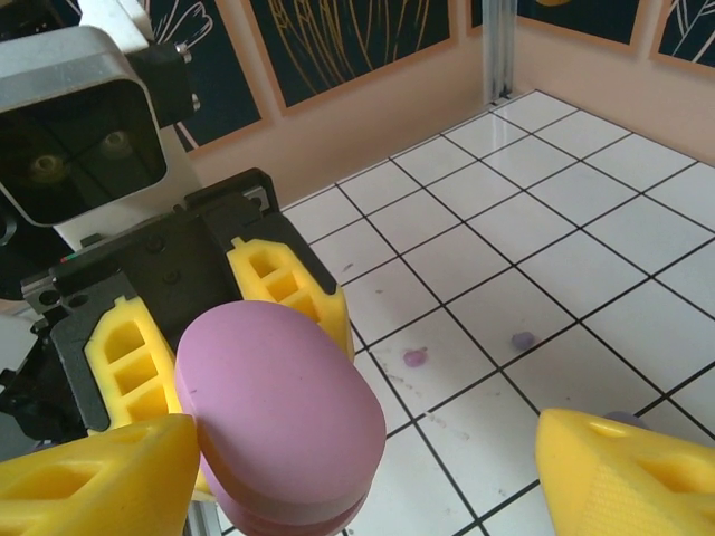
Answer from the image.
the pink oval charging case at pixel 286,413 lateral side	Left.
